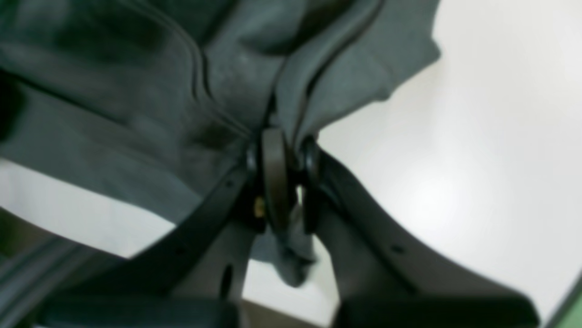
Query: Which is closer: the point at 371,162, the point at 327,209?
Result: the point at 327,209
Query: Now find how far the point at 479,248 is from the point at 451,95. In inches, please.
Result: approx. 4.3 inches
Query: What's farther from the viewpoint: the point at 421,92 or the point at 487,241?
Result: the point at 487,241
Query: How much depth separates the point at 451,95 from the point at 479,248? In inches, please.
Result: approx. 1.1 inches
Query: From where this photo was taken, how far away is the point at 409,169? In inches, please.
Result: approx. 6.3 inches
